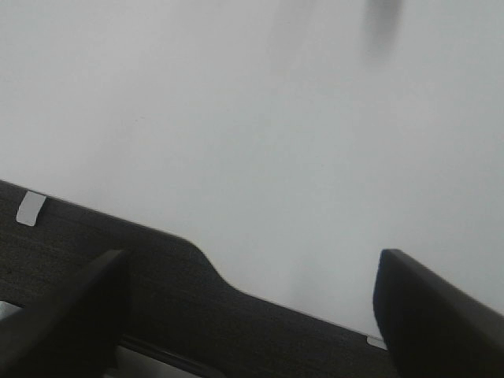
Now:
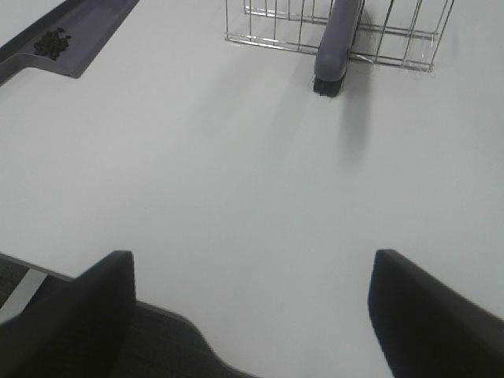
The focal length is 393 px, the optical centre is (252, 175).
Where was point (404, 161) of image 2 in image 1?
[440, 57]
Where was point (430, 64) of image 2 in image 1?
out of view
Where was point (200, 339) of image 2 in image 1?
[204, 264]
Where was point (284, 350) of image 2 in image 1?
[291, 275]
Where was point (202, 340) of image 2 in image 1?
[207, 265]
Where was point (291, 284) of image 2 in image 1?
[300, 207]
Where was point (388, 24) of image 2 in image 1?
out of view
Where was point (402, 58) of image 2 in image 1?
out of view
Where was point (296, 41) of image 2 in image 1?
out of view
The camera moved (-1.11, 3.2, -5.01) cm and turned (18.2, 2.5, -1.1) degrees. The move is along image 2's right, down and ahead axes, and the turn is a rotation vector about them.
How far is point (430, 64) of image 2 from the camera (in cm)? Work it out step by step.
Match in image 1: out of view, so can't triangulate
Estimated depth ~ 55.2 cm
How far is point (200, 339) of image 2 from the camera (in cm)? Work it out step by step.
Match in image 1: (204, 264)
Lens distortion: small
Corrected for the turn = (204, 264) rotated by (-18.2, -2.5, 1.1) degrees = (175, 411)
Shift in y = 411 - 339 = 72 px
Pixels from centre = 411 - 175 = 236 px
Depth = (focal length * move down - pixels from centre * move ahead) / shift = (393 * 3.2 - 236 * (-5.01)) / 72 = (1257.6 - (-1182.36)) / 72 = 2439.96 / 72 = 33.9 cm
